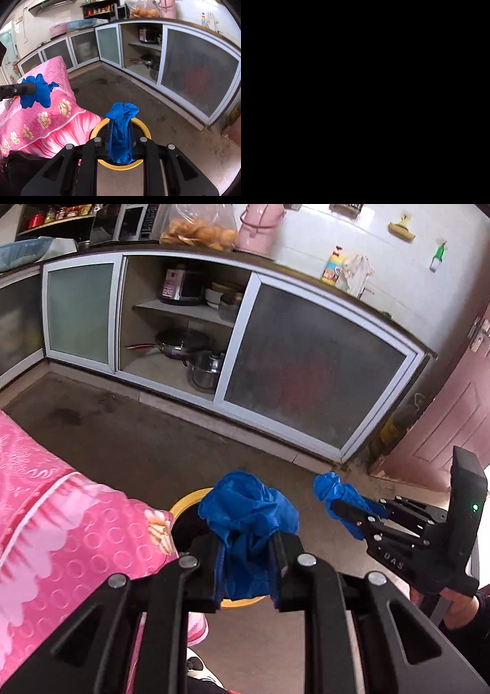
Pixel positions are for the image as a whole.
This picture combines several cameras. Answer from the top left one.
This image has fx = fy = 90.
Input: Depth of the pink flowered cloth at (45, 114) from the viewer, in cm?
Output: about 18.7 cm
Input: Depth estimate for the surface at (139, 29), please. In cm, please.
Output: about 89.8 cm
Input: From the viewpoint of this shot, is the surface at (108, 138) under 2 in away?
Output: no
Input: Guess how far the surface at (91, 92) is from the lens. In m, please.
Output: about 1.061 m
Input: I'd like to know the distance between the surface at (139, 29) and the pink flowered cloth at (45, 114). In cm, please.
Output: about 122.4 cm
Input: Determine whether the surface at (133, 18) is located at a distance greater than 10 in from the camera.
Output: yes
